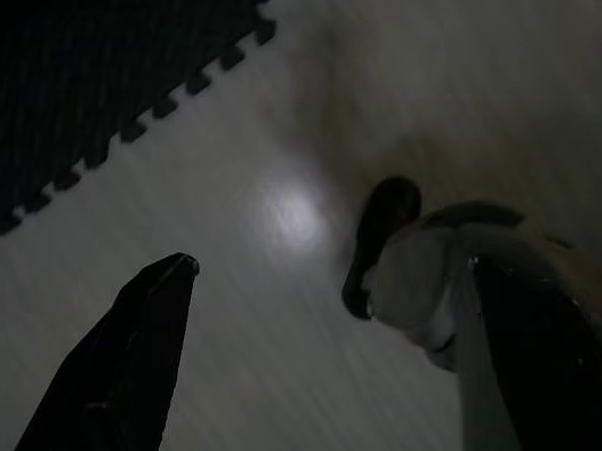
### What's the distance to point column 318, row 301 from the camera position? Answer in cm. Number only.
63.4

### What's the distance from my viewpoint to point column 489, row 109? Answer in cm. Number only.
56.9

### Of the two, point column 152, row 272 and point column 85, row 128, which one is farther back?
point column 85, row 128

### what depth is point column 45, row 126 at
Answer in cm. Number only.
57.4

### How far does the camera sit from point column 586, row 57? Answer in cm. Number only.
55.6

